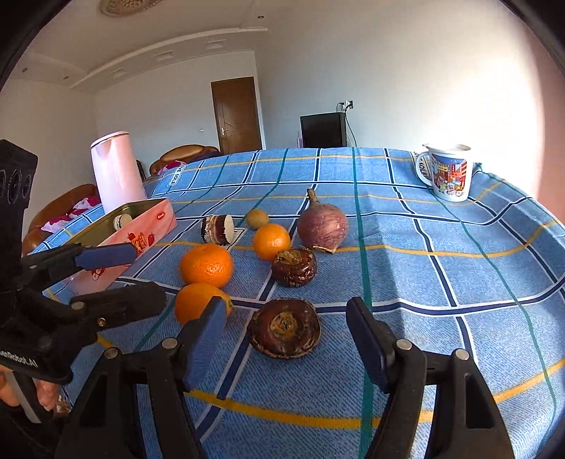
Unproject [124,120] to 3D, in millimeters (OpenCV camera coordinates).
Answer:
(-3187, -2438, 2893)

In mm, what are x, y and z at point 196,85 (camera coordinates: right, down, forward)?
(-1747, -3089, 3150)

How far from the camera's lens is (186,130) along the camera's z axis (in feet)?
11.503

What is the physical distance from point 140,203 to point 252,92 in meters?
4.514

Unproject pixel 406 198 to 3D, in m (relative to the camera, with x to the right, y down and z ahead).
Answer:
(0.198, -0.073, 0.311)

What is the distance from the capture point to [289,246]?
0.200 meters

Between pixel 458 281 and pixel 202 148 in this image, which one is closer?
pixel 458 281

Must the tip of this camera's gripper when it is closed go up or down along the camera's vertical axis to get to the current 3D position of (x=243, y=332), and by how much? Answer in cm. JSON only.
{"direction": "down", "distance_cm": 2.4}

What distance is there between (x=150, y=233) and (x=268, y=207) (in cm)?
18.0

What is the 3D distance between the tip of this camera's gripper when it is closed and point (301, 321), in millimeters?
17

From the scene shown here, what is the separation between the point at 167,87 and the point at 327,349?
4.797 metres

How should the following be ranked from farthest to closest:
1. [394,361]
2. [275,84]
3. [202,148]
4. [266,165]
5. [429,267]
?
[202,148], [275,84], [266,165], [429,267], [394,361]

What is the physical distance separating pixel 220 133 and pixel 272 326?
14.967 ft

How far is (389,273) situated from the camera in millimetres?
161

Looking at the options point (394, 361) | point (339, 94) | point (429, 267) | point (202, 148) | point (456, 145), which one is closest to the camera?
point (394, 361)

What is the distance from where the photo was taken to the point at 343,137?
146.1 cm

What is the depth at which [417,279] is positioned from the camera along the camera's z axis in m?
0.157

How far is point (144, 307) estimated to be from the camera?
0.087 m

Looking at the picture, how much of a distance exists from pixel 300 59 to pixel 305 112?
70.3cm

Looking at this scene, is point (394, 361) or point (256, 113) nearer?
point (394, 361)

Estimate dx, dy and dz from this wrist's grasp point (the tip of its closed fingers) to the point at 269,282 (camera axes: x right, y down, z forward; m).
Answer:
(-0.014, -0.003, 0.053)

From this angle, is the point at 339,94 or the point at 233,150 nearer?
the point at 339,94

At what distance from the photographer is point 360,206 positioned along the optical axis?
0.294 meters

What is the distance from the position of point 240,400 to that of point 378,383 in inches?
2.96

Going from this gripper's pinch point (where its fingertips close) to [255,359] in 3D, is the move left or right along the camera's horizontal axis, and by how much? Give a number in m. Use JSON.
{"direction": "left", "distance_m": 0.019}

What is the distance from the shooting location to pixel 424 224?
0.233 meters

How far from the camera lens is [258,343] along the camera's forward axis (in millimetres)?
109
